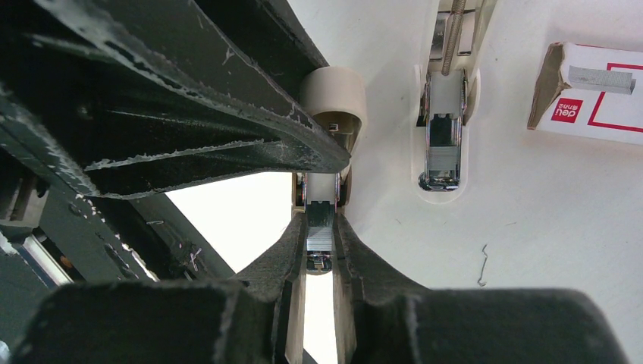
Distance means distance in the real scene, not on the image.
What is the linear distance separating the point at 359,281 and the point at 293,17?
0.074 meters

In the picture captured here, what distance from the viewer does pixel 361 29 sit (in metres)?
0.166

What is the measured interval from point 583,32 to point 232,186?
190 millimetres

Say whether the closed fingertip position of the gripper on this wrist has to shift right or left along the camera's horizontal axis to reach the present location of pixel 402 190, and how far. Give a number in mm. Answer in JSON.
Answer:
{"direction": "right", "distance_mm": 42}

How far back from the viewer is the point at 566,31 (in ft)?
0.494

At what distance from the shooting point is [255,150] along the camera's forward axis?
0.322 ft

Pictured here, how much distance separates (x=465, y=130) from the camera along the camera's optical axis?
16.0cm

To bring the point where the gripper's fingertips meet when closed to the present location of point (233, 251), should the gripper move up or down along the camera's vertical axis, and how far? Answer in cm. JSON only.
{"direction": "down", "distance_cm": 2.3}

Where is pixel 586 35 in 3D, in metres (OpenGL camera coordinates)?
(0.121, 0.068, -0.149)

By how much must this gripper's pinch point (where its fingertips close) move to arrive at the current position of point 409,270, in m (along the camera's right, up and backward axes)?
(0.047, -0.030, -0.024)

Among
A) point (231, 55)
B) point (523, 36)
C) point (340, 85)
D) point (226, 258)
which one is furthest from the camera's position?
point (226, 258)

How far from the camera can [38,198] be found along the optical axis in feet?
0.262

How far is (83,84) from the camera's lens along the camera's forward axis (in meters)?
0.066

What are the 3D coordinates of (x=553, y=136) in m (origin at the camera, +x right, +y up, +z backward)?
(0.111, 0.022, -0.156)

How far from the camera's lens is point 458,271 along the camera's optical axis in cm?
16.9

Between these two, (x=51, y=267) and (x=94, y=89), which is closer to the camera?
(x=94, y=89)

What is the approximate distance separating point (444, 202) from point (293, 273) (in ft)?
0.362

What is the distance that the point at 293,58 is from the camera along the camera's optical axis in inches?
3.92

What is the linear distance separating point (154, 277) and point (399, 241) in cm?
14.8

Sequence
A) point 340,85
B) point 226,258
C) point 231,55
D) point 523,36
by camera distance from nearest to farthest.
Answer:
1. point 231,55
2. point 340,85
3. point 523,36
4. point 226,258

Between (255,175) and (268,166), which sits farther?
(255,175)

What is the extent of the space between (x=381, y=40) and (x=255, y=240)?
0.416ft

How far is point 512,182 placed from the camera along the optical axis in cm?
16.1

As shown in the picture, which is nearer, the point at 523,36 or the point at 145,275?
the point at 523,36

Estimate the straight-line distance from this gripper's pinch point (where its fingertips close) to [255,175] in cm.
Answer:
5.3

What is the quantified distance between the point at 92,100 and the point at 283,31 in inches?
1.96

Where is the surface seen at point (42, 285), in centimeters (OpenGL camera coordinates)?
(-18.1, -6.6, -20.7)
